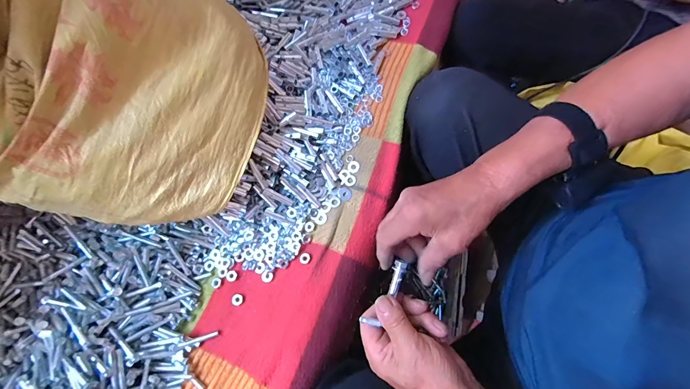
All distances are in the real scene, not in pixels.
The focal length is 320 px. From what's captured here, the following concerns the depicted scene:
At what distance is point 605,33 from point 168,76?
0.678 m

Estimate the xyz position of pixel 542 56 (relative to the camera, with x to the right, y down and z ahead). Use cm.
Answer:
(37.2, -25.9, 59.6)

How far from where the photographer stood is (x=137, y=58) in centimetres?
34.2

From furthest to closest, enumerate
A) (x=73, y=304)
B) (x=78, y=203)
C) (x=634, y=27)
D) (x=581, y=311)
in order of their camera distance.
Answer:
(x=634, y=27), (x=73, y=304), (x=78, y=203), (x=581, y=311)

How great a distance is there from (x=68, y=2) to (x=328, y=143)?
1.023 ft

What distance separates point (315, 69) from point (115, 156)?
0.307 meters

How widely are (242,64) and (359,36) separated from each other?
213mm

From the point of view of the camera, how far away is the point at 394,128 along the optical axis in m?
0.465

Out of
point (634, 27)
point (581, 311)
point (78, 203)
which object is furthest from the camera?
point (634, 27)

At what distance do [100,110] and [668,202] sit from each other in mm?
520

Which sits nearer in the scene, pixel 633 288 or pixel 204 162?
pixel 633 288

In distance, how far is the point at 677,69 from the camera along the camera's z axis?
0.901 feet

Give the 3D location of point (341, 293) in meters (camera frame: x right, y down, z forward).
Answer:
(-0.005, 0.130, 0.417)

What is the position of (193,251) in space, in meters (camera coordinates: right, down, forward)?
(-0.213, 0.080, 0.446)

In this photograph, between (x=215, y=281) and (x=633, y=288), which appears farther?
(x=215, y=281)

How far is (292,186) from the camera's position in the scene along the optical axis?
0.448 m

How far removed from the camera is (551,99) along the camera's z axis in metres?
0.647

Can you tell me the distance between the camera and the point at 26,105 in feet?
0.952

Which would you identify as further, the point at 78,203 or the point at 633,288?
the point at 78,203

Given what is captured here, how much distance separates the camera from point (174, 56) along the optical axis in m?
0.356

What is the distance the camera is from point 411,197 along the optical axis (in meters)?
0.333

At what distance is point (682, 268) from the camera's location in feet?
0.728

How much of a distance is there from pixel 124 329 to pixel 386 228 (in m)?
0.358
